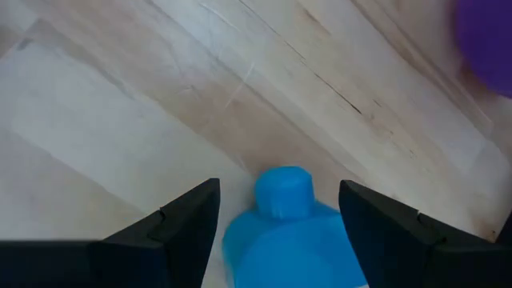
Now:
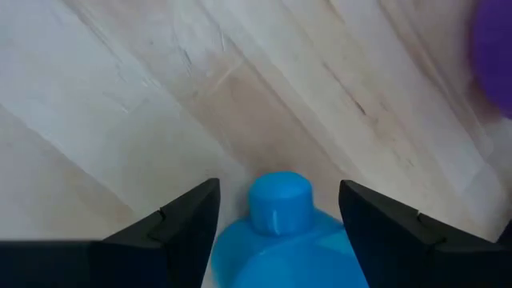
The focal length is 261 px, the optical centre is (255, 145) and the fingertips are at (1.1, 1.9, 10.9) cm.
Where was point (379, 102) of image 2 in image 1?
[373, 100]
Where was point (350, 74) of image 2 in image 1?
[341, 78]
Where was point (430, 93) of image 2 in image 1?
[422, 83]
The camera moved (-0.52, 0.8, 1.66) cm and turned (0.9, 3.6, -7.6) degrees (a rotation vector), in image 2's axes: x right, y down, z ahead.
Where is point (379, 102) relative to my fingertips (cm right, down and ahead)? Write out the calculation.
In image 1: (373, 100)
Lens distortion: small
Corrected for the turn = (373, 100) rotated by (-0.9, -3.6, 7.6) degrees = (358, 120)
Shift in x = 358 − 379 = -21 px
Pixels from centre = 358 − 255 = 103 px
Depth = (focal length × move right − pixels from centre × move ahead) ÷ shift = (261 × (-0.52) − 103 × 1.66) ÷ (-21) = (-135.72 − 170.98) ÷ (-21) = -306.7 ÷ (-21) = 14.6 cm
Right of the camera = (x − centre x) × depth ÷ focal length = (379 − 255) × 14.6 ÷ 261 = 6.9 cm
Down from the camera = (y − centre y) × depth ÷ focal length = (102 − 145) × 14.6 ÷ 261 = -2.4 cm
From the fingertips = (right, down, depth) − fingertips = (6.9, -2.4, 14.6) − (1.1, 1.9, 10.9) = (5.8, -4.3, 3.7) cm
If I closed now, would that point be between the fingertips? no
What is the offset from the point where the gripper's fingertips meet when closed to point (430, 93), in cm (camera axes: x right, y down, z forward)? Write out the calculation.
In image 1: (422, 83)
Lens distortion: small
Corrected for the turn = (422, 83) rotated by (-0.9, -3.6, 7.6) degrees = (405, 110)
Shift in x = 405 − 430 = -25 px
Pixels from centre = 405 − 255 = 150 px
Depth = (focal length × move right − pixels from centre × move ahead) ÷ shift = (261 × (-0.52) − 150 × 1.66) ÷ (-25) = (-135.72 − 249) ÷ (-25) = -384.72 ÷ (-25) = 15.4 cm
Right of the camera = (x − centre x) × depth ÷ focal length = (430 − 255) × 15.4 ÷ 261 = 10.3 cm
Down from the camera = (y − centre y) × depth ÷ focal length = (93 − 145) × 15.4 ÷ 261 = -3.1 cm
From the fingertips = (right, down, depth) − fingertips = (10.3, -3.1, 15.4) − (1.1, 1.9, 10.9) = (9.2, -5.0, 4.5) cm
If I closed now, would that point be between the fingertips? no
